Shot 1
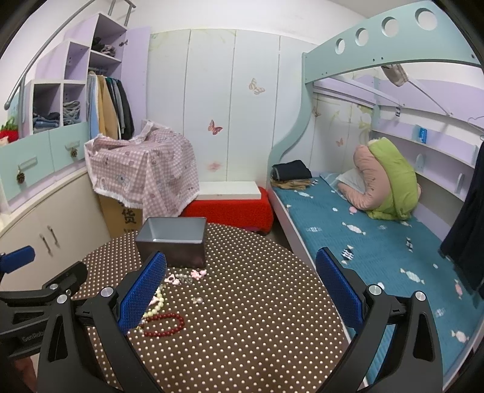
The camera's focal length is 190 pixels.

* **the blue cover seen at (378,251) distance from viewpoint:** 799 mm
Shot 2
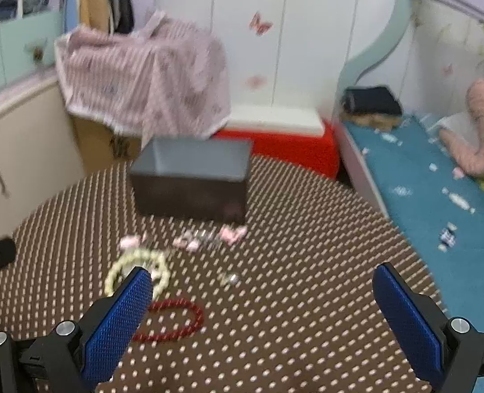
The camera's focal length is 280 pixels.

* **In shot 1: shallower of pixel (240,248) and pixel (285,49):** pixel (240,248)
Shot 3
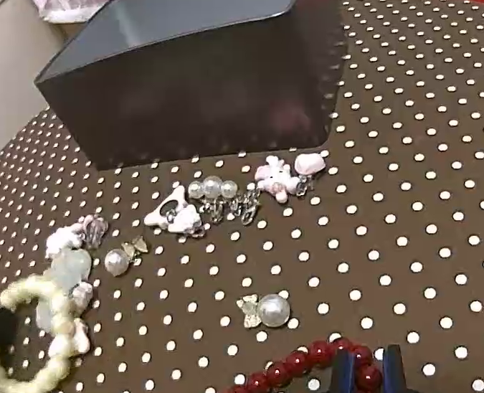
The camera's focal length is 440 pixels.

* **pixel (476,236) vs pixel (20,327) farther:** pixel (20,327)
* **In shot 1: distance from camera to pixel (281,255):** 414 mm
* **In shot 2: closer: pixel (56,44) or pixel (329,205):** pixel (329,205)
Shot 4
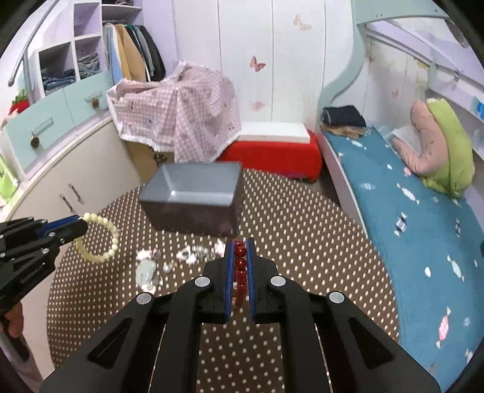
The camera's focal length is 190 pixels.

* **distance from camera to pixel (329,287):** 200 mm
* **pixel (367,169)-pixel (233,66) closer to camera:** pixel (367,169)
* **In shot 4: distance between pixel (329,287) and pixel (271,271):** 173 mm
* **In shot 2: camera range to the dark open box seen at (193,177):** 306 mm
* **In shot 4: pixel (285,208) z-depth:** 307 mm
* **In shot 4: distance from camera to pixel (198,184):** 333 mm
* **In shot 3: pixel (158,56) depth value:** 186 mm
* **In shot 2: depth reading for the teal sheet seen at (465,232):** 724 mm
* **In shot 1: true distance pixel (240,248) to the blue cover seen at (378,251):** 870 mm
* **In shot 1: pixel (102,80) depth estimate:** 856 mm
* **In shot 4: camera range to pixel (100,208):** 815 mm
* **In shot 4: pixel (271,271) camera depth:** 82 mm
